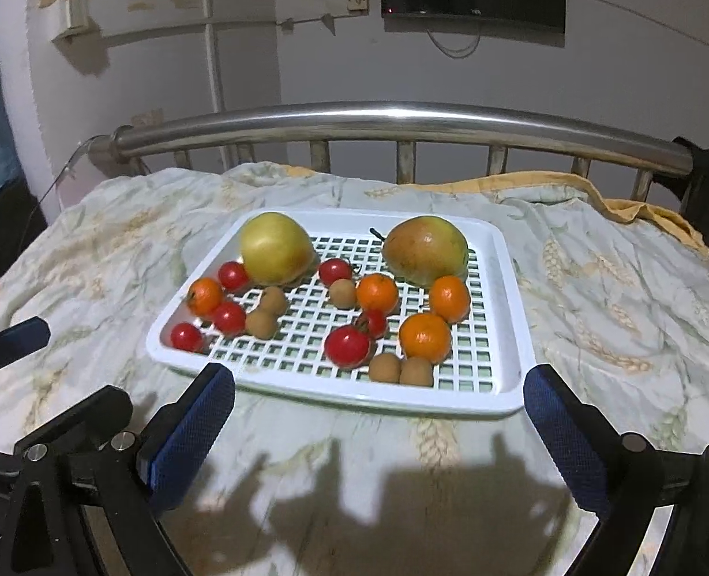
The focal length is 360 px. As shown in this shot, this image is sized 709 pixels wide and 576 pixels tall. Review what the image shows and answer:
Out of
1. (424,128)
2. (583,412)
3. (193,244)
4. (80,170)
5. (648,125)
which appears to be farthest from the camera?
(648,125)

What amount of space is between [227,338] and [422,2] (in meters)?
1.39

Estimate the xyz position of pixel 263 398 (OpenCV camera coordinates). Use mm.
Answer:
(-71, 87, 262)

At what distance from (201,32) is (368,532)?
1252mm

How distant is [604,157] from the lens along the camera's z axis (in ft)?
1.39

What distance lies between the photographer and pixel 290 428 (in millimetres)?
243

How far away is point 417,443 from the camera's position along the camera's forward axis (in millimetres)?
231

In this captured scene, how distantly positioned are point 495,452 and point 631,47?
1.71 metres

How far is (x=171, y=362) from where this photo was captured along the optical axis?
25.2cm

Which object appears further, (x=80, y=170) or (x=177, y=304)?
(x=80, y=170)

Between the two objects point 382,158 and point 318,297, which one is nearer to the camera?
point 318,297

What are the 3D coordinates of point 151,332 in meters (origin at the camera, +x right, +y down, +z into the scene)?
(-0.181, 0.042, 0.278)

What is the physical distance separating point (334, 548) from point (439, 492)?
76mm

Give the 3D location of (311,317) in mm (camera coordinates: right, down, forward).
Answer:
(-40, 28, 329)

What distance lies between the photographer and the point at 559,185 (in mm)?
462

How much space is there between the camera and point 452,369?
270 mm

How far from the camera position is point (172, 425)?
7.8 centimetres

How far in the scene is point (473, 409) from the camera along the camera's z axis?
213mm

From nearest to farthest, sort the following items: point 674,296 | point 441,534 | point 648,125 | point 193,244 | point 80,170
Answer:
point 441,534 → point 674,296 → point 193,244 → point 80,170 → point 648,125

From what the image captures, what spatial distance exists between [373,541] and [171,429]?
0.17 m

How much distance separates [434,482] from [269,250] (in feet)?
0.78

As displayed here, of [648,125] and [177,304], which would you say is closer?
[177,304]

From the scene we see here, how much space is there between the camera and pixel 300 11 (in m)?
1.18
